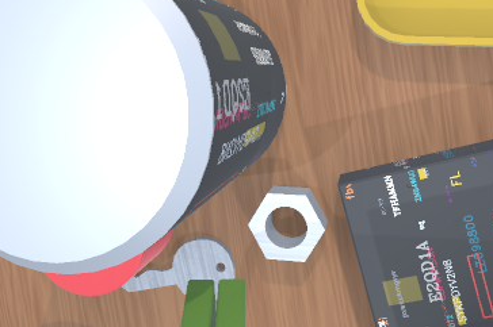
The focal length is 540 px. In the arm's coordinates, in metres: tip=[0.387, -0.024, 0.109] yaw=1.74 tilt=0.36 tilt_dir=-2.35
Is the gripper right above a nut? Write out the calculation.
Nut: pixel (281, 242)
Spot straight below the gripper: (257, 240)
Gap right in the picture: about 0.008 m
Gap up in the picture: about -0.002 m
Picture right, in the arm's axes = (cos(yaw), sin(yaw)) = (cos(1.74), sin(1.74)) = (-0.168, 0.986)
Picture up, in the arm's axes = (-sin(yaw), cos(yaw)) = (-0.986, -0.168)
Move = gap right * picture right + gap up * picture up = 0.008 * (-0.168, 0.986) + (-0.002) * (-0.986, -0.168) = (0.001, 0.008) m
Goal = tip + move = (0.387, -0.024) + (0.001, 0.008) = (0.388, -0.016) m
Distance to move = sqrt(0.001^2 + 0.008^2) = 0.008 m
Lined up (within 0.02 m)? 0.008 < 0.02, so yes
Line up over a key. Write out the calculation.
Key: pixel (188, 265)
Spot straight below the gripper: (257, 240)
Gap right in the picture: about -0.032 m
Gap up in the picture: about -0.016 m
Picture right, in the arm's axes = (cos(yaw), sin(yaw)) = (cos(1.74), sin(1.74)) = (-0.168, 0.986)
Picture up, in the arm's axes = (-sin(yaw), cos(yaw)) = (-0.986, -0.168)
Move = gap right * picture right + gap up * picture up = -0.032 * (-0.168, 0.986) + (-0.016) * (-0.986, -0.168) = (0.021, -0.029) m
Goal = tip + move = (0.387, -0.024) + (0.021, -0.029) = (0.408, -0.053) m
Distance to move = sqrt(0.021^2 + (-0.029)^2) = 0.036 m
Lined up before the move (within 0.02 m)? 0.036 >= 0.02, so no
